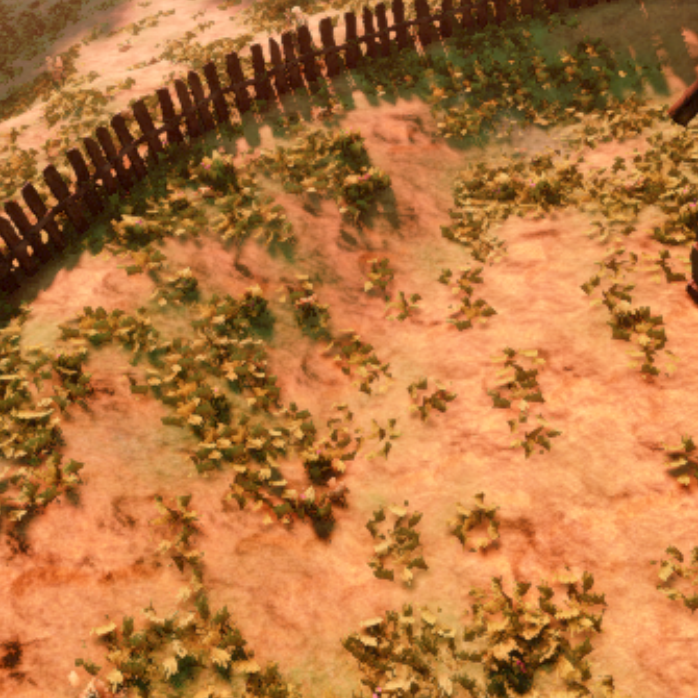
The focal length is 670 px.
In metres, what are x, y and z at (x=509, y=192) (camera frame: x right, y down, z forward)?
(3.23, -3.21, 13.65)

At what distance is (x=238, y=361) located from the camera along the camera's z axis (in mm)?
10788

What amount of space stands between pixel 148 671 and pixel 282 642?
1.64m

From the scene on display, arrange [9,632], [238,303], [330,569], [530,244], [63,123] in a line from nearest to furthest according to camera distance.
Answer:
[9,632] < [330,569] < [238,303] < [530,244] < [63,123]

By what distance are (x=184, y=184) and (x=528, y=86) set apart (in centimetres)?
823

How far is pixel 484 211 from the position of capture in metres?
13.6

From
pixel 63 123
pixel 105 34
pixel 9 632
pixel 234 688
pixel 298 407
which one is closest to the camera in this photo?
pixel 9 632

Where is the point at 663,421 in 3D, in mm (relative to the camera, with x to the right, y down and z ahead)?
(4302, 980, 9461)

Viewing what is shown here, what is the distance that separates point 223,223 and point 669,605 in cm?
921

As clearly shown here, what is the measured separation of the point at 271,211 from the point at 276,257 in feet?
3.45

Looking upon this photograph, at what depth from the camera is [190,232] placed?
12100 mm

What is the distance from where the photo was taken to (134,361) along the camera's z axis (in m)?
10.0

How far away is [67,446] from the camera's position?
28.0 feet

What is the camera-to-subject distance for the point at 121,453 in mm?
8849

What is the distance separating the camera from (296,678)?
25.5 feet

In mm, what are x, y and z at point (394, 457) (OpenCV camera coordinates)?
(662, 1606, 10130)

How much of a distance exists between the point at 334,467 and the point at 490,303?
4.05 m

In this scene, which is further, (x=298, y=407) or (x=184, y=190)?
(x=184, y=190)

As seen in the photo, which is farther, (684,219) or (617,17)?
(617,17)

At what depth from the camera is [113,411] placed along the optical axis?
9.25 m

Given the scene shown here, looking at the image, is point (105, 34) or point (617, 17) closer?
point (617, 17)

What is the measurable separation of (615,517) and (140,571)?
592cm

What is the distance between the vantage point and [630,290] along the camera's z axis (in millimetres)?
11191
